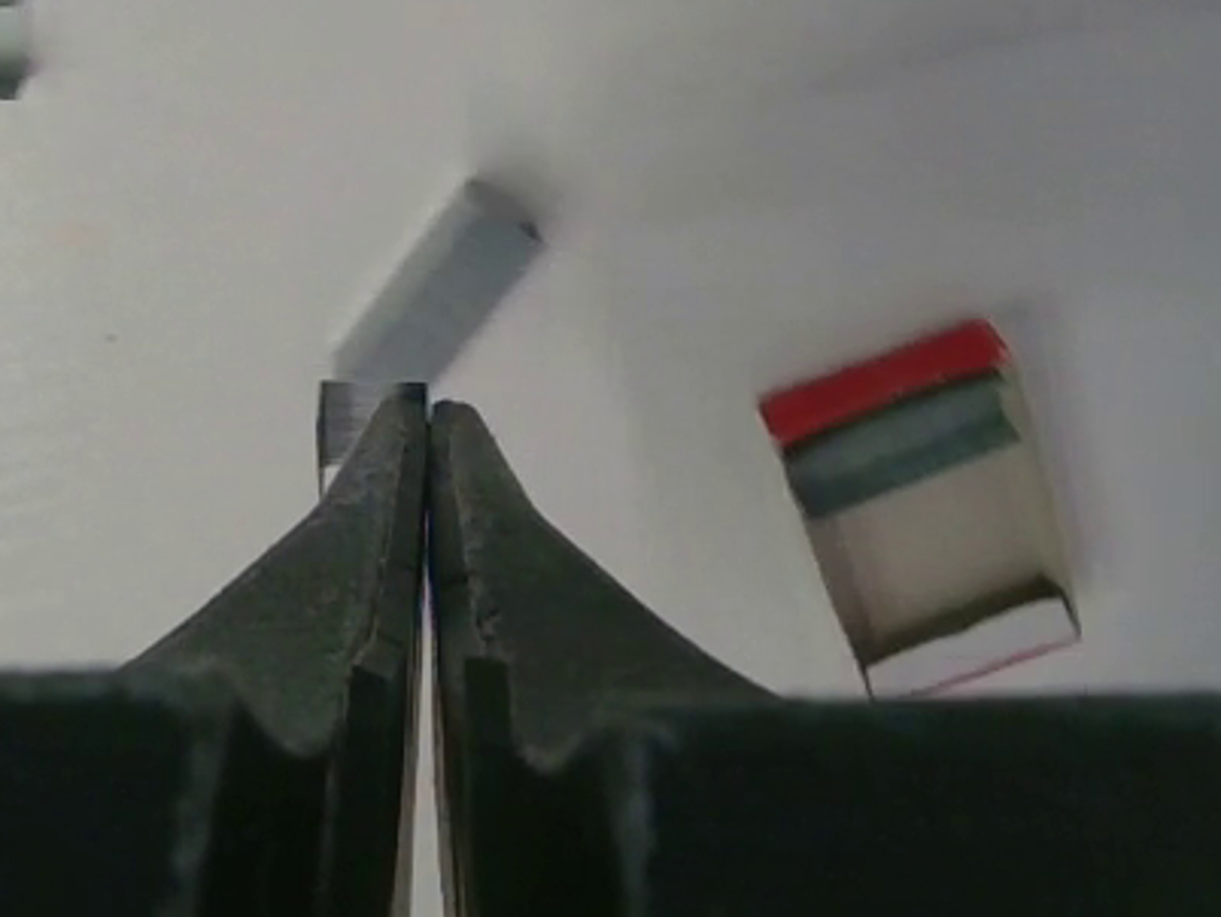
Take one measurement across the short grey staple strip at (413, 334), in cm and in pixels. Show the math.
Physical size: about 1.6 cm
Edge pixels: (368, 298), (448, 363)
Size in pixels = sqrt((448 - 368)^2 + (363 - 298)^2) = 103 px
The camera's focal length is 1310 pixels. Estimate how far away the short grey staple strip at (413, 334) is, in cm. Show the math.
Depth = focal length * physical size / size in pixels = 1310 * 1.6 / 103 = 20.3 cm
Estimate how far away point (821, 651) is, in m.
0.23
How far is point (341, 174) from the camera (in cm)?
17.9
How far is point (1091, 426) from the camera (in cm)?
21.4
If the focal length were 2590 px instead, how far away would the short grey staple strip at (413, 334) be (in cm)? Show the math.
Depth = focal length * physical size / size in pixels = 2590 * 1.6 / 103 = 40.2 cm
